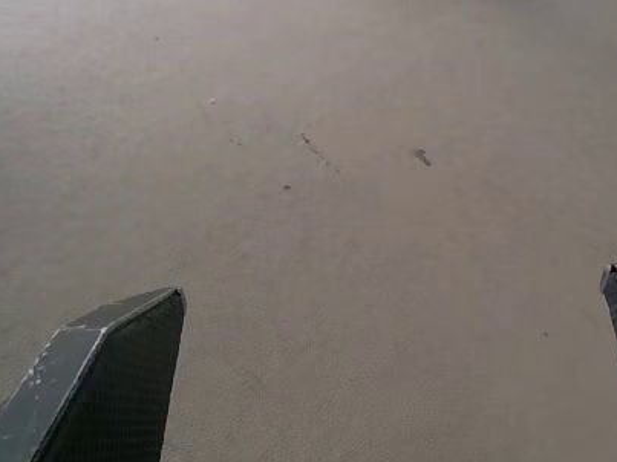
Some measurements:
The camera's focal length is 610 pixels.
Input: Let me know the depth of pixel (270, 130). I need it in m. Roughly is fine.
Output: 0.20 meters
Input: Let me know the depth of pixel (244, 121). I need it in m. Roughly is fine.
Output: 0.20 meters
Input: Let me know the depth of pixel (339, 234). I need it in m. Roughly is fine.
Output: 0.17 meters
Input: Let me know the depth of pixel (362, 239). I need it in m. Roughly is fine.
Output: 0.17 meters
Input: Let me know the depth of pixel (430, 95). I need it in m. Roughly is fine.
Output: 0.24 meters
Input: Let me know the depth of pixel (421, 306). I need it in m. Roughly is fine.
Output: 0.16 meters
